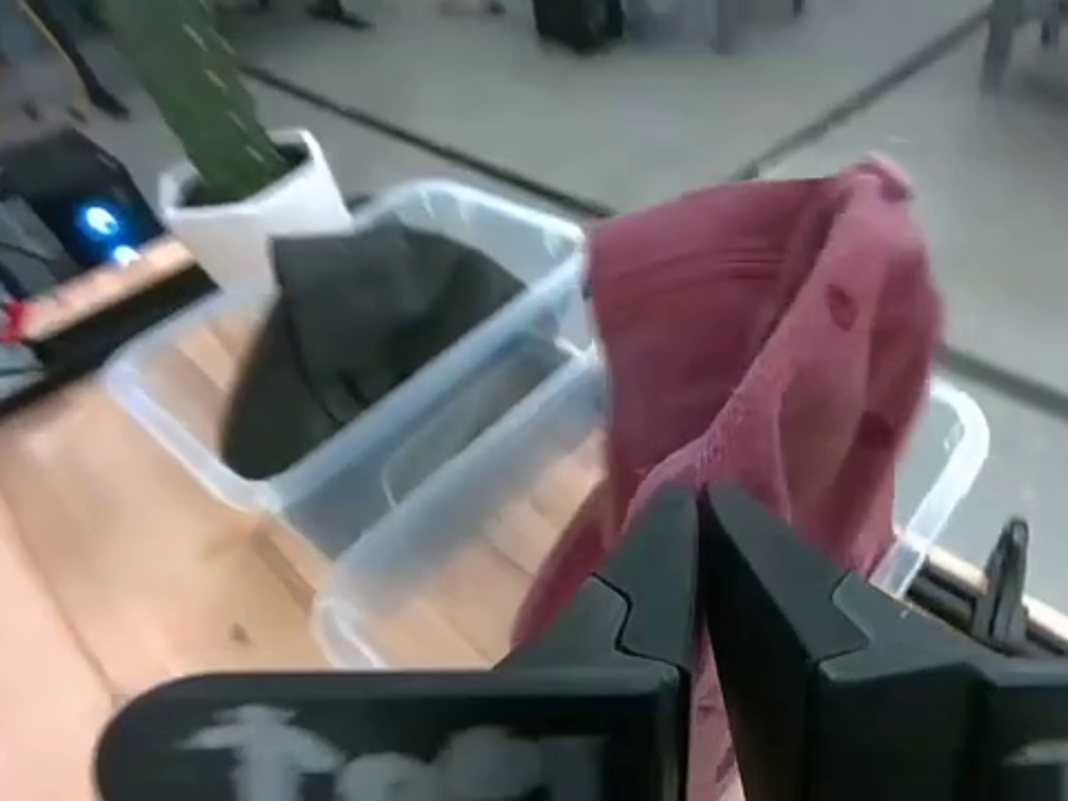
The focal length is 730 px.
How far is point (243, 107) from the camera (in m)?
0.569
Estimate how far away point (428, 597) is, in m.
0.453
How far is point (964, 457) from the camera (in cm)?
30.5
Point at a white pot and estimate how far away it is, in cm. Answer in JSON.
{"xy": [297, 208], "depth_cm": 58.6}
